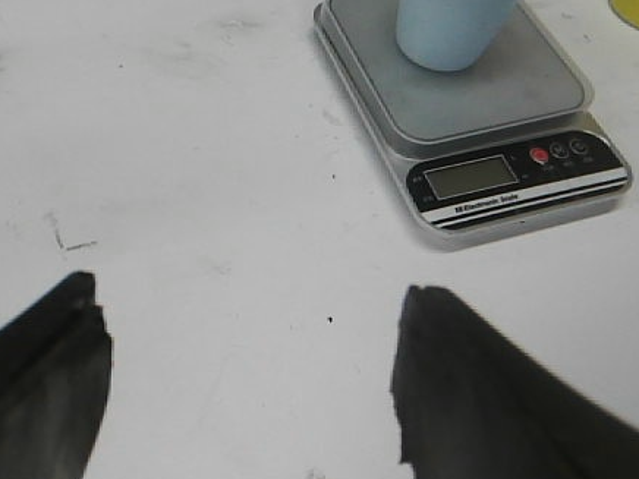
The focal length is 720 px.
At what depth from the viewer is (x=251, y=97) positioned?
0.472m

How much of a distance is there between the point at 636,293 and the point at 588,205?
0.059 meters

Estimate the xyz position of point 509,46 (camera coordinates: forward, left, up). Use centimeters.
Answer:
(47.9, -12.6, 12.9)

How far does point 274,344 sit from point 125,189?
0.129 m

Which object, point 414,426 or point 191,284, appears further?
point 191,284

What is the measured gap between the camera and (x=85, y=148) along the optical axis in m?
0.430

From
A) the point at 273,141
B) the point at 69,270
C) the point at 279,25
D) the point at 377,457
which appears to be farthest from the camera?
the point at 279,25

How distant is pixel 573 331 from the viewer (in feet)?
1.359

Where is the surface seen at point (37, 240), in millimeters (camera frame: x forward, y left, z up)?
(393, 157, -1)

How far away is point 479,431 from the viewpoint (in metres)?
0.094

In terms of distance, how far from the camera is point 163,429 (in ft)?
1.154

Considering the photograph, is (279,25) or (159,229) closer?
(159,229)

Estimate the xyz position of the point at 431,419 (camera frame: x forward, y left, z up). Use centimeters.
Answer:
(10.8, -1.6, -2.5)

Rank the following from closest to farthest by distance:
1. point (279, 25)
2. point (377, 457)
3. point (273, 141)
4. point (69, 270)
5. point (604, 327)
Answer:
1. point (377, 457)
2. point (69, 270)
3. point (604, 327)
4. point (273, 141)
5. point (279, 25)

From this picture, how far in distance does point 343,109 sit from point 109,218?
172 mm

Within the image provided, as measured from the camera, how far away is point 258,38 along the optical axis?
1.650 feet

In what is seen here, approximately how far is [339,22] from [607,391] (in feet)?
0.879

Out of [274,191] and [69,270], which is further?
[274,191]

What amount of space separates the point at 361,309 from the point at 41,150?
0.214 meters

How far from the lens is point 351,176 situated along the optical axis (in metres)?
0.449

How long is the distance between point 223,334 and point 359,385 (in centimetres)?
7.5

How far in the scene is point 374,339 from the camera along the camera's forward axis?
1.291 feet

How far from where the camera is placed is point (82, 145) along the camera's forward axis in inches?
16.96
